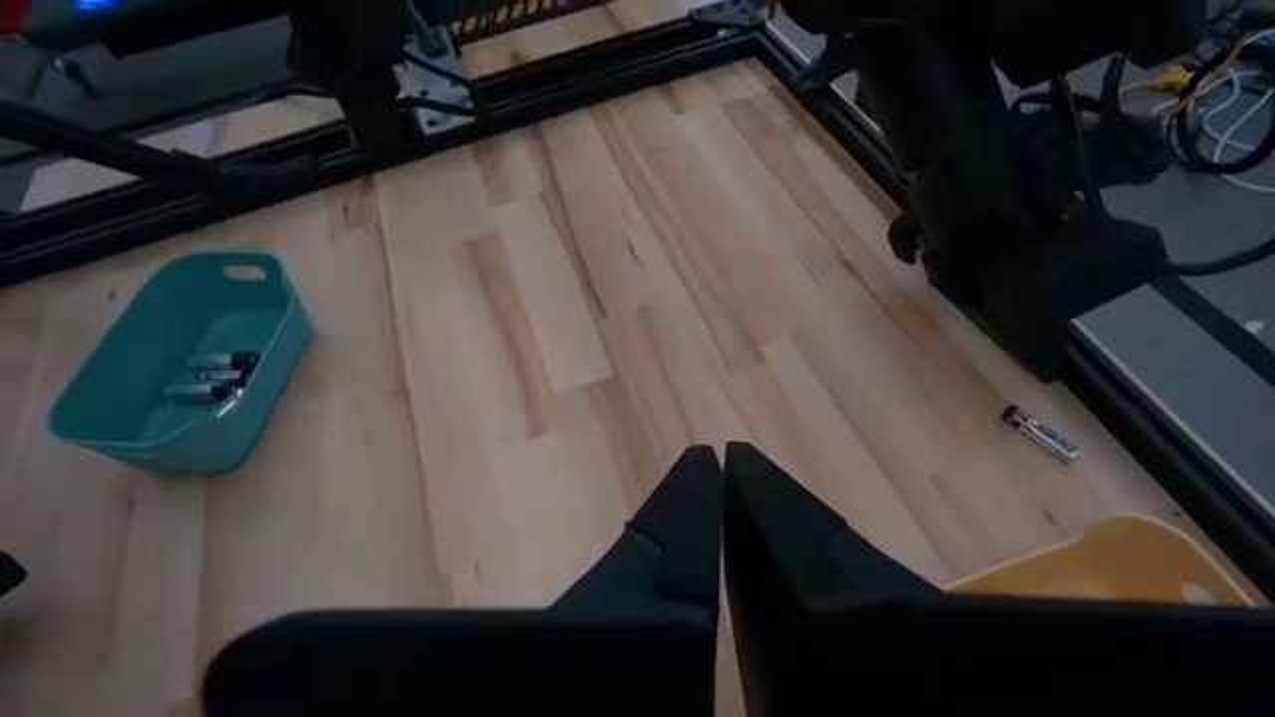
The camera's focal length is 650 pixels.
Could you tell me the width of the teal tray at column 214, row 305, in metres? 0.122 m
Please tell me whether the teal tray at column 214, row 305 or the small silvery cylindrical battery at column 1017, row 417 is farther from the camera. the teal tray
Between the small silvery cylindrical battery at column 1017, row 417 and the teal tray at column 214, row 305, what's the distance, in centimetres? 55.7 cm
